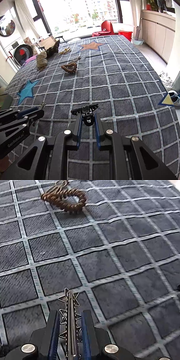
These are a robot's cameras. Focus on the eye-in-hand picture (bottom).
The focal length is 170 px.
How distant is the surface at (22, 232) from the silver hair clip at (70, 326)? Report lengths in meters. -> Around 0.135 m, point to point.
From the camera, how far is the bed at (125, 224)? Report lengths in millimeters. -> Looks like 224 mm.
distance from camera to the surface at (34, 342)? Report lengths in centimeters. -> Close to 8.6 cm.
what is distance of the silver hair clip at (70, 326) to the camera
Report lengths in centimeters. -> Depth: 11.6 cm.
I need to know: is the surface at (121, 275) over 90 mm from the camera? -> Yes.
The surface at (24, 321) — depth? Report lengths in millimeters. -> Maybe 140 mm.
